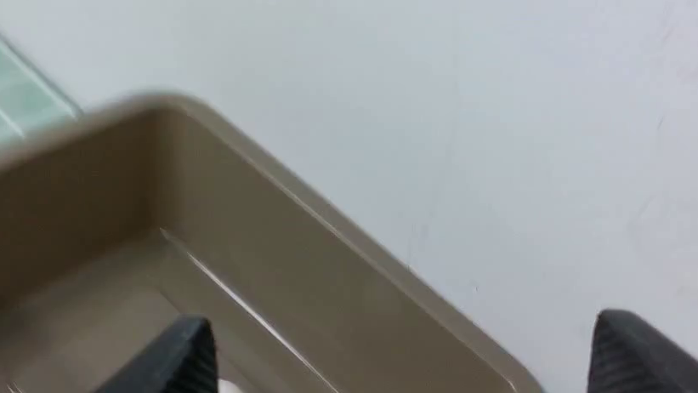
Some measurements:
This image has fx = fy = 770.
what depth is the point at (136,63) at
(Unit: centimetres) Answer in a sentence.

The point at (136,63) lies at roughly 52.2 centimetres from the camera.

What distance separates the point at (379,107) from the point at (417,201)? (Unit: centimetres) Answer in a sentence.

The direct distance between the point at (379,107) and the point at (417,201) works out to 5.2 centimetres.

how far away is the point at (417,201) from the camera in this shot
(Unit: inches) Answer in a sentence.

Along the camera's viewing axis, the point at (417,201) is 15.5 inches out.

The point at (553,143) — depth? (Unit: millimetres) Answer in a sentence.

Measured from the camera, the point at (553,143) is 321 millimetres away.

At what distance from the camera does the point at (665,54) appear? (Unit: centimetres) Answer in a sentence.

The point at (665,54) lies at roughly 27.1 centimetres from the camera.

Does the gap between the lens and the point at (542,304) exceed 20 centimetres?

yes

